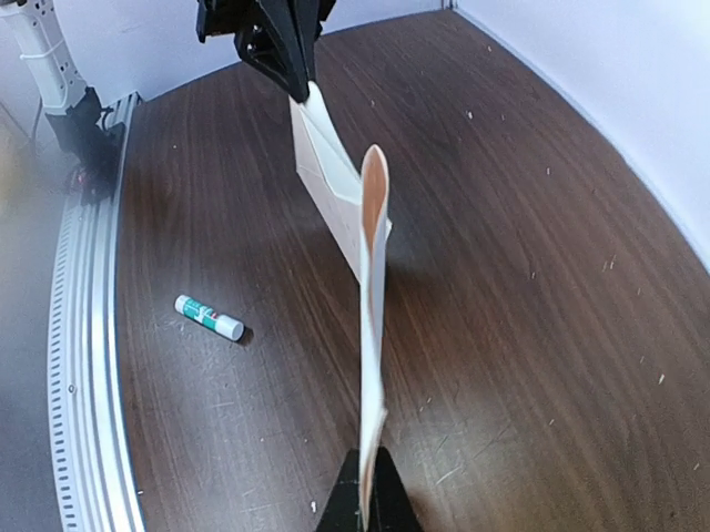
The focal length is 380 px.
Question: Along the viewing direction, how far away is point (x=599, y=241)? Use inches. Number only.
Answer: 14.6

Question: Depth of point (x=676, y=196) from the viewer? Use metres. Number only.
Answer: 0.378

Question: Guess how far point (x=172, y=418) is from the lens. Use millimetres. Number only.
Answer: 326

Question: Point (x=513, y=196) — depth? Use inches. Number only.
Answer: 16.2

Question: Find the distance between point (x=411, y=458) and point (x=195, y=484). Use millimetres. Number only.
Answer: 204

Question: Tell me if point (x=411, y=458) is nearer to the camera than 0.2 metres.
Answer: No

